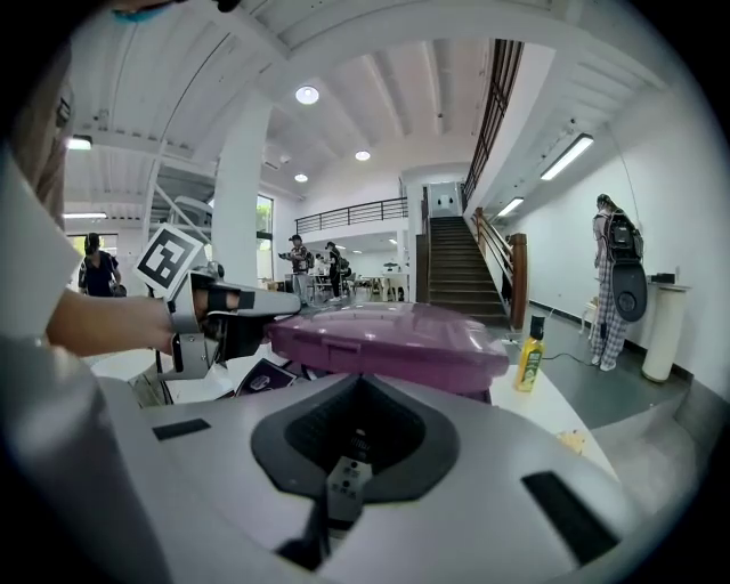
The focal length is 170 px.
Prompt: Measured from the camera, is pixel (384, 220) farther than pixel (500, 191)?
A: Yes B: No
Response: A

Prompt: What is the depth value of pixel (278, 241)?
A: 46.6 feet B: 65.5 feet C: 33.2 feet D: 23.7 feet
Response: D

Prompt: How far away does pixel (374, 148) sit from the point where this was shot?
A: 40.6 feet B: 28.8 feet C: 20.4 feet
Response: C

